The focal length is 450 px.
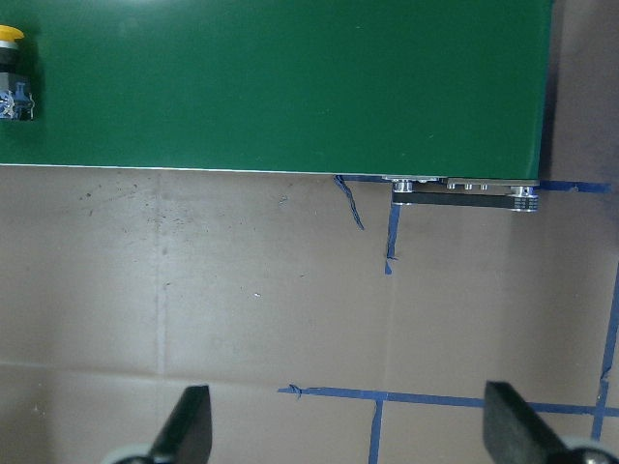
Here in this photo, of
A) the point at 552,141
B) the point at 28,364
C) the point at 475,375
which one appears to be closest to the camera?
the point at 552,141

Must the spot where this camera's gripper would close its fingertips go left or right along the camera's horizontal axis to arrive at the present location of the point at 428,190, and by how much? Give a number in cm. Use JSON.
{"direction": "right", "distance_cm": 9.6}

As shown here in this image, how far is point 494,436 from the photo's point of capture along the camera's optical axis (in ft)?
0.448

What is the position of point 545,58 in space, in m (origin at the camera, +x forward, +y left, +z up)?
(0.377, -0.197, 0.146)

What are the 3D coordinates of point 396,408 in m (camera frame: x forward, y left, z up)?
(0.496, -0.093, -0.195)

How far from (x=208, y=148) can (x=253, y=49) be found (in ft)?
0.308

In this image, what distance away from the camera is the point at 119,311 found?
502 millimetres

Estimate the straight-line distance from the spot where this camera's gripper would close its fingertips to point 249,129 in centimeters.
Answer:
28.8

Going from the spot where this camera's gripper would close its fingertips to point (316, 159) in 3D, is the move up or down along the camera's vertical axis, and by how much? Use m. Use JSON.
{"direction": "up", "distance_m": 0.121}

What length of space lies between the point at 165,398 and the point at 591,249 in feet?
1.600

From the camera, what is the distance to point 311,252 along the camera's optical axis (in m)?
0.480

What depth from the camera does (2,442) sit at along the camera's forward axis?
53.2cm

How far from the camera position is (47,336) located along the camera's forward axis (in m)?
0.512

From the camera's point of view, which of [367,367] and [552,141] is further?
[367,367]

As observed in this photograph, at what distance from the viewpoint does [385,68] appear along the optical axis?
38.5cm

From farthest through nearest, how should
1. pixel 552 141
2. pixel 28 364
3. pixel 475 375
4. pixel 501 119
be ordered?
pixel 28 364, pixel 475 375, pixel 552 141, pixel 501 119

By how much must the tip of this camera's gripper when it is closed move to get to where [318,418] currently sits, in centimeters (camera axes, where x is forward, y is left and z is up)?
(34.3, 0.4, -15.1)

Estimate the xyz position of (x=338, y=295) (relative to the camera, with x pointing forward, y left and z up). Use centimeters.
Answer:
(48.4, -3.0, -6.8)

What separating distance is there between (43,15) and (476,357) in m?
0.536

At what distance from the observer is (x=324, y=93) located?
1.281ft

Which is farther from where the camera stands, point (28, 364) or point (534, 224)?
point (28, 364)

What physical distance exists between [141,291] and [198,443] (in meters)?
0.399

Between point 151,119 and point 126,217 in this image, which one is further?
point 126,217

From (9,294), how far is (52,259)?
0.069 meters

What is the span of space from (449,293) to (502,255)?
0.220 feet

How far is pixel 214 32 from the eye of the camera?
1.280 feet

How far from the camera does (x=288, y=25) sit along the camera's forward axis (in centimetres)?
38.5
